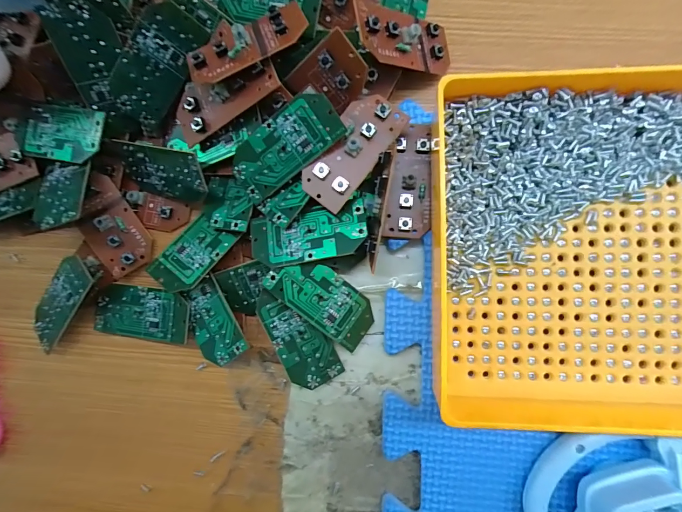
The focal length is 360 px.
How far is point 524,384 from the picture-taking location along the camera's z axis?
171 mm

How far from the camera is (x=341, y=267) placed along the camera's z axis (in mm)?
194

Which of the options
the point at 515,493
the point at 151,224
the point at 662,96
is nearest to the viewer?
the point at 662,96

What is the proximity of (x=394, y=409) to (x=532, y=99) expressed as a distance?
0.163m

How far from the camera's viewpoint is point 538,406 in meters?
0.170

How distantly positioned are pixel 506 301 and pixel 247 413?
0.500 ft

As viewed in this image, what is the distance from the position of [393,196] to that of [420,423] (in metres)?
0.119

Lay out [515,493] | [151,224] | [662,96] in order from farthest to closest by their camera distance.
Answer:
[151,224], [515,493], [662,96]

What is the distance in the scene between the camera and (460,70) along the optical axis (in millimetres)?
199

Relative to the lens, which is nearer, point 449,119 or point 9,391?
point 449,119

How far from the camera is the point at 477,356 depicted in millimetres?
175

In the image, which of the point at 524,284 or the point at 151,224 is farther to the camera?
the point at 151,224

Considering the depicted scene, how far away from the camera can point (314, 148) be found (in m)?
0.176

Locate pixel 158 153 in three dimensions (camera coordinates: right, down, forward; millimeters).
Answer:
(-94, -53, 185)

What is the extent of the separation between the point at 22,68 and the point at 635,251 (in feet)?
1.123

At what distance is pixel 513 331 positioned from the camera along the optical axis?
0.173m

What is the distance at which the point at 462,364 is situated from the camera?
0.575 feet

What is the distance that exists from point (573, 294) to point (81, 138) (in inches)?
10.43

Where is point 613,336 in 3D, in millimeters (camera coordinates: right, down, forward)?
(127, 37, 168)

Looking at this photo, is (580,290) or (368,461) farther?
(368,461)

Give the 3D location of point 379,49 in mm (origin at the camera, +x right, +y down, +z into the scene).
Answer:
(18, -98, 171)

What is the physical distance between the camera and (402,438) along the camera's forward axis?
0.188 meters

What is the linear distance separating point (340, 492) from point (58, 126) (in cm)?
25.5
